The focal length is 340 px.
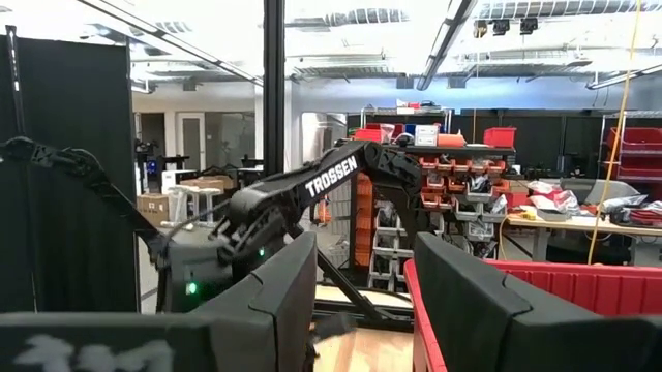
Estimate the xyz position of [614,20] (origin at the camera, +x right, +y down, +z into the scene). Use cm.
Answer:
(293.9, -174.4, 345.3)

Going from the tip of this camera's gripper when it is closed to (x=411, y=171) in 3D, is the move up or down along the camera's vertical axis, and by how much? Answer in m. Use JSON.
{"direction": "up", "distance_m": 0.046}

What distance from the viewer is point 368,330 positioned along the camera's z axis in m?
0.682

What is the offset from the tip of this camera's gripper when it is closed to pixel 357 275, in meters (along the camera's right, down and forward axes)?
(0.185, 0.673, 2.525)

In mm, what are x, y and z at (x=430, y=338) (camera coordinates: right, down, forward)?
(95, 146, 322)

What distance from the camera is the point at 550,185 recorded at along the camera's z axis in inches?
94.72

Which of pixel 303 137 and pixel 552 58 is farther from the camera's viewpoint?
pixel 303 137

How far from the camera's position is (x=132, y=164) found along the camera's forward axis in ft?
5.763

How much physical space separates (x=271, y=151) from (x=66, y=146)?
1623 mm

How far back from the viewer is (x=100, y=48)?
1.655 meters

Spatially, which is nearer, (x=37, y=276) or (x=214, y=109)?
(x=37, y=276)

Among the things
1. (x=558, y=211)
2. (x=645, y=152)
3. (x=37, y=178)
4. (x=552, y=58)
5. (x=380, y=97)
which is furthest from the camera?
(x=380, y=97)

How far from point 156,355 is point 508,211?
8.076ft

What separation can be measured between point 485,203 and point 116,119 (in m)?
2.155

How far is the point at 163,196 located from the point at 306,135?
2405 millimetres

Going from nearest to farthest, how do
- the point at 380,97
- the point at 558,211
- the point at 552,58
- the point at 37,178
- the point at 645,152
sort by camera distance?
1. the point at 37,178
2. the point at 558,211
3. the point at 645,152
4. the point at 552,58
5. the point at 380,97

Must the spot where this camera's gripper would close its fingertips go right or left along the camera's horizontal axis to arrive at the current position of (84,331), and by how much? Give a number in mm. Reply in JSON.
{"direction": "left", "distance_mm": 36}

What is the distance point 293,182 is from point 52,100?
1.900 m

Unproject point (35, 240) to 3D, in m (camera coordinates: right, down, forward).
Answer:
(-1.541, 0.274, 1.720)

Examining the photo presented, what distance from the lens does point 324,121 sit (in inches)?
222.29

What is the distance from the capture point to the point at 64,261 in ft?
5.807

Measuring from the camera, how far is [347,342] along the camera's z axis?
641 mm

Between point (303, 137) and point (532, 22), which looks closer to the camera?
point (532, 22)

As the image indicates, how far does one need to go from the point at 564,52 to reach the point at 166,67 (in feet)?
17.832

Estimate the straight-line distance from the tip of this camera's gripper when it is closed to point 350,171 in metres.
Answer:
0.383

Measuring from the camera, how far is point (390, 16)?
134.97 inches

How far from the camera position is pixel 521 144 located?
4.244 meters
